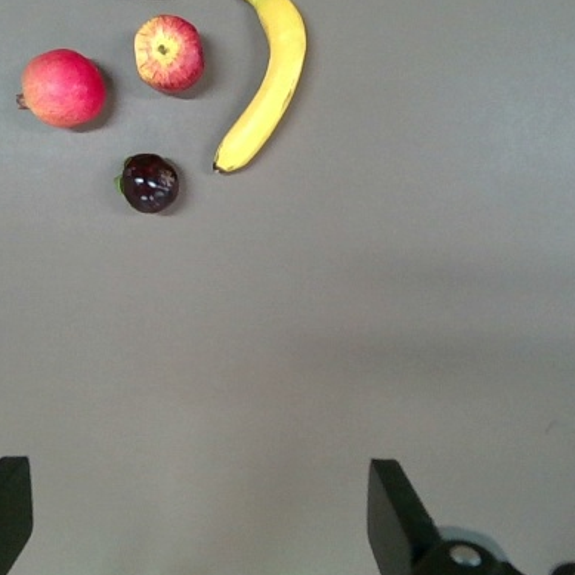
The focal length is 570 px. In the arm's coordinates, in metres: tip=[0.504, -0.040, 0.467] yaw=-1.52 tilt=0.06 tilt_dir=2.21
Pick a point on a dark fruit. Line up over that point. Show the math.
Dark fruit: pixel (150, 178)
Going straight down, the gripper lands at: (248, 276)
Offset right in the picture ≈ -0.094 m
Offset up in the picture ≈ 0.108 m
Picture right, in the arm's axes = (cos(yaw), sin(yaw)) = (cos(-1.52), sin(-1.52)) = (0.051, -0.999)
Picture up, in the arm's axes = (-sin(yaw), cos(yaw)) = (0.999, 0.051)
Move = offset right × picture right + offset up × picture up = -0.094 × (0.051, -0.999) + 0.108 × (0.999, 0.051) = (0.103, 0.099) m
Target = tip + move = (0.504, -0.040) + (0.103, 0.099) = (0.607, 0.059) m
Distance to move = √(0.103² + 0.099²) = 0.143 m
Lined up before moving (within 0.02 m)? 0.143 ≥ 0.02, so no
